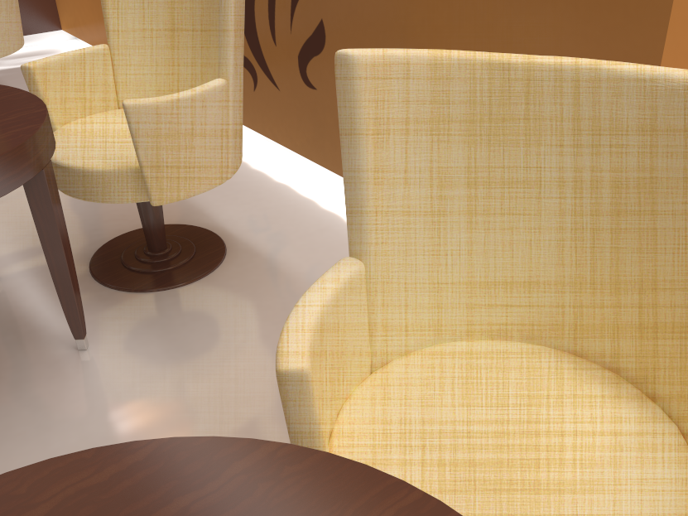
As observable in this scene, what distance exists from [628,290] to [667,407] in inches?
8.2

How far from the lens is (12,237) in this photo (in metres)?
2.82

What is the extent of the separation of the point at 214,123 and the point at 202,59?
0.45 metres

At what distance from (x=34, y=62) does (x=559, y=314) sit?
1893mm

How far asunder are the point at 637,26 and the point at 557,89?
0.69 meters

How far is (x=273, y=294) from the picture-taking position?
2.42m

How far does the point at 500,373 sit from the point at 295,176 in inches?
81.4

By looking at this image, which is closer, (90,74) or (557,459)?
(557,459)

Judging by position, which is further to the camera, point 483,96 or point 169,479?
point 483,96

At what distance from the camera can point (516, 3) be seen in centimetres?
200

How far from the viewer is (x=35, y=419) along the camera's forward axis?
1933mm

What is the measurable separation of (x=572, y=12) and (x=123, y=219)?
6.09 ft

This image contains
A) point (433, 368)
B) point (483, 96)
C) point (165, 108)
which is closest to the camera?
point (483, 96)

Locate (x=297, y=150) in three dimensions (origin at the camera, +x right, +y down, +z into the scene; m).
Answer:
(-0.20, -0.47, 3.20)

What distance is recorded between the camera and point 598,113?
1.19 meters

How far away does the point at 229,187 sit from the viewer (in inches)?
124

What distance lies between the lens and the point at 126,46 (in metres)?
2.59

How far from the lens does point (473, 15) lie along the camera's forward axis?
7.01 feet

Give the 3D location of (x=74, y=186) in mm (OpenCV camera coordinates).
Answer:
(-812, -214, 2248)

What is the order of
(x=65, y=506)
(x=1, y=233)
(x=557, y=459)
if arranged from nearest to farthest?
(x=65, y=506)
(x=557, y=459)
(x=1, y=233)

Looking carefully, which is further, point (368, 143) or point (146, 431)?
point (146, 431)

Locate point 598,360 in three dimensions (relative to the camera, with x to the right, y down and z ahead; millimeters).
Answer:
(469, 190, 1339)

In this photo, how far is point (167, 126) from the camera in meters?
2.10
